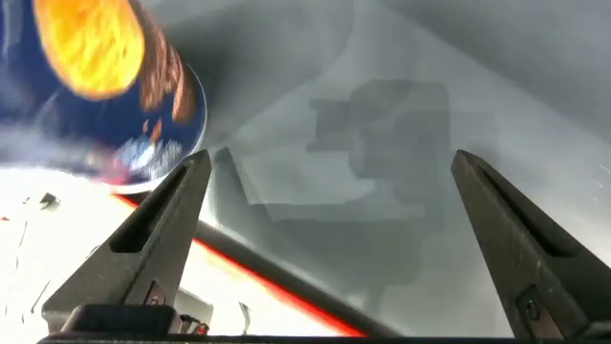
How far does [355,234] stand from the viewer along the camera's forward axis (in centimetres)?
15.0

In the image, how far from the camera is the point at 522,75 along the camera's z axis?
0.174 meters

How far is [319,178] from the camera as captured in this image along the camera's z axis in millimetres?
152

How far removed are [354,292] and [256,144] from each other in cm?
8.3

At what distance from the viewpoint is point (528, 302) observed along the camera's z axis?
0.079 metres

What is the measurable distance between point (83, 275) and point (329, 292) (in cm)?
10.1

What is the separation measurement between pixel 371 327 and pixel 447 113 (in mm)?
113

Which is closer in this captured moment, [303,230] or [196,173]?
[196,173]

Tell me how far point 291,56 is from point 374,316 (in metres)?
0.132

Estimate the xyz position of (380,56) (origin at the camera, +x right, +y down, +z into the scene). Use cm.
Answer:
(4.0, -6.1, 16.5)

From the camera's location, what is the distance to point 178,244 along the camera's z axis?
95 millimetres

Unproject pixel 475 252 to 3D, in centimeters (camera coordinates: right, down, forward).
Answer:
(8.5, 4.0, 15.7)

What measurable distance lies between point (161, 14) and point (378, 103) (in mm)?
116

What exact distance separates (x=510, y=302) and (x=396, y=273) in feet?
0.214

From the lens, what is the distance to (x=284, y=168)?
0.151 metres

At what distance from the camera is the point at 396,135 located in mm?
160

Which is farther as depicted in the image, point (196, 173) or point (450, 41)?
point (450, 41)

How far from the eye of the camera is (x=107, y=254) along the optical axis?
0.249ft

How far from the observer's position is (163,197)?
0.097 metres

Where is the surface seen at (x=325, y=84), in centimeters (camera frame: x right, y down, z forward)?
(1.0, -4.4, 16.0)
